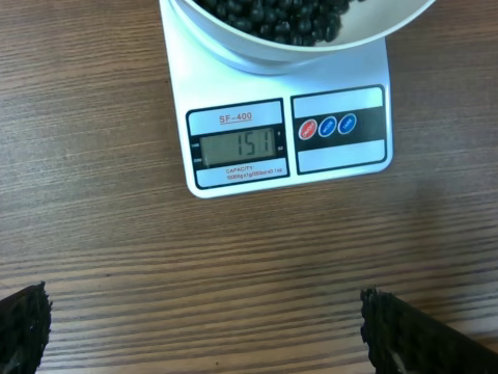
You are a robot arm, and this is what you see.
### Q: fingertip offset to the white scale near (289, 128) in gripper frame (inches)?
Looks like 2.1 inches to the right, 0.2 inches up and 6.3 inches forward.

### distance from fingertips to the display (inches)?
Around 6.1 inches to the display.

